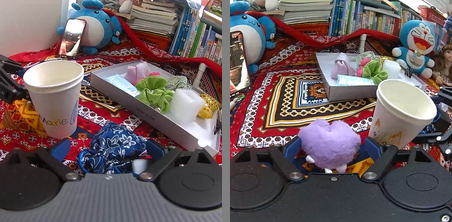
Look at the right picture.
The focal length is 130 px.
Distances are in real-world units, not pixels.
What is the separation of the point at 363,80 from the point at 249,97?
10.37 inches

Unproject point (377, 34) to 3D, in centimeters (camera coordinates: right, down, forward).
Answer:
(16.0, -32.3, 45.8)

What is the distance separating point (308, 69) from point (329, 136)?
11.73 inches

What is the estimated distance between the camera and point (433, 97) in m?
0.216

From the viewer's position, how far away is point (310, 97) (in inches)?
10.20

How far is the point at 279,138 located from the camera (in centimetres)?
17.7

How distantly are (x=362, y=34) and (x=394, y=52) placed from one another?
0.152 metres

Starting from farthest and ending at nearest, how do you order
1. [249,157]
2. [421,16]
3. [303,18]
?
[421,16] → [303,18] → [249,157]

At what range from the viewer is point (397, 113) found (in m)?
0.112

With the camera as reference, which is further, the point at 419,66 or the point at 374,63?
the point at 419,66

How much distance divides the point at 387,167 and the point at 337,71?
0.282 metres

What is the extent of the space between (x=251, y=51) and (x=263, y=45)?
0.220ft

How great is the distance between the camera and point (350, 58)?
0.439m

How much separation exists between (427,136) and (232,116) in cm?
35.5

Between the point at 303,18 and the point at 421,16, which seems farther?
the point at 421,16

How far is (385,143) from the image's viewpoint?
146 mm

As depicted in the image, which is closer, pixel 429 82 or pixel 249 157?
pixel 249 157

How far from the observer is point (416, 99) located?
152 millimetres

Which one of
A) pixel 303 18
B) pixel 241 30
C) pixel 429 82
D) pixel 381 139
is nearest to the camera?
pixel 381 139

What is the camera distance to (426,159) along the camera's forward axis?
74mm

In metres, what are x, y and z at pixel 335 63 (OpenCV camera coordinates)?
(-0.012, -0.126, 0.322)

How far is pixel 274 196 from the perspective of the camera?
0.136ft

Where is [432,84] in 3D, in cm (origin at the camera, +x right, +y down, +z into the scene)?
(39.8, -11.2, 44.1)
